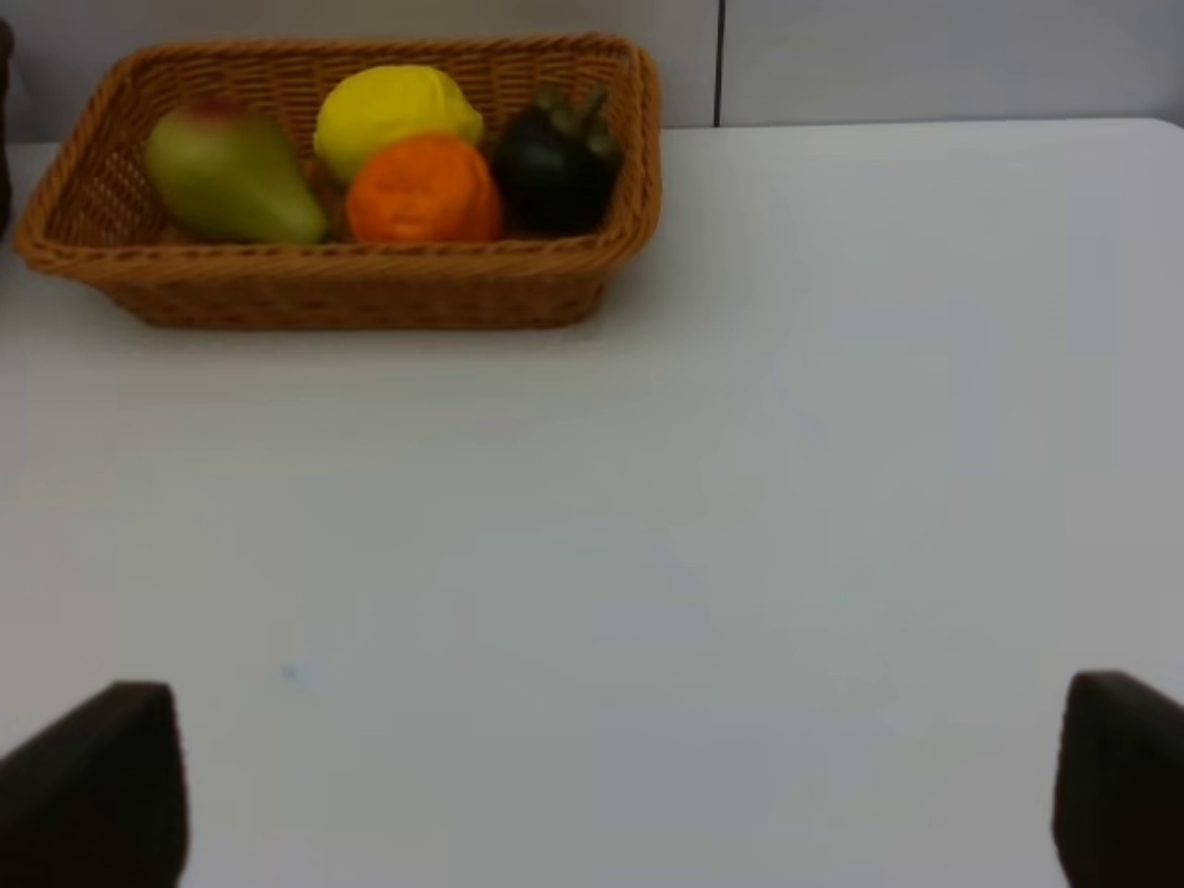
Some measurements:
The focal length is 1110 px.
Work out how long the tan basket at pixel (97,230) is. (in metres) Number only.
0.292
